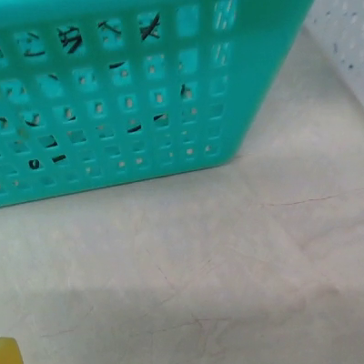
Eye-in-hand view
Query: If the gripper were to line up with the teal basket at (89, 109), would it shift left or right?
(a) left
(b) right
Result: a
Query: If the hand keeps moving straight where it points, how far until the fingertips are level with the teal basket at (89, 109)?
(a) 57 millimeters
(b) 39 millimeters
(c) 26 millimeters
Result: a
